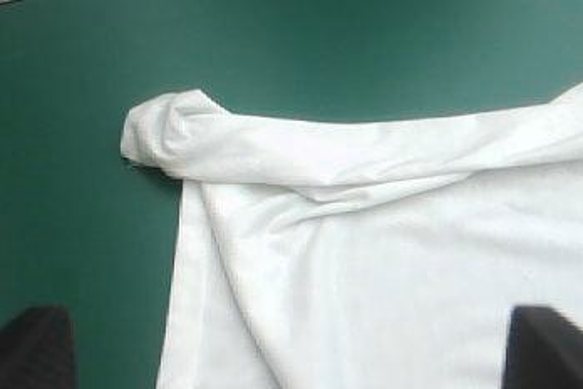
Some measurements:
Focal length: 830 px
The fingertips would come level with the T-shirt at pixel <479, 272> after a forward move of 13 in.
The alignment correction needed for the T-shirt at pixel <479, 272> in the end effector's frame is 5 in to the right and 7 in down.
